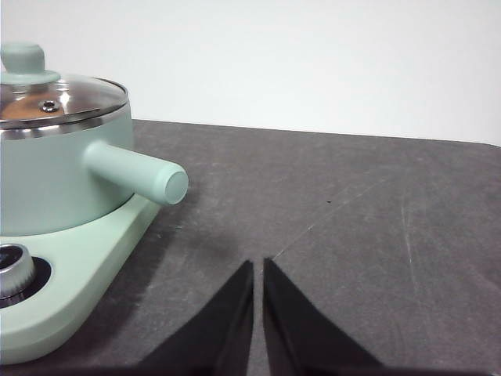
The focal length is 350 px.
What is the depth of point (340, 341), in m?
0.07
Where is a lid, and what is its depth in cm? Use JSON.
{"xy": [39, 97], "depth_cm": 27.1}
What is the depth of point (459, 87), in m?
0.66
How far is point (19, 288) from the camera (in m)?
0.23
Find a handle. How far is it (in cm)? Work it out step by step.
Position in the image: (157, 179)
Edge pixels: (131, 189), (140, 154)
Span in the image = sqrt((140 - 131)^2 + (189 - 154)^2) = 36 px
Physical span ≈ 2.7 cm
Depth = focal length * physical span / span in the image = 350 * 2.7 / 36 = 26.3 cm
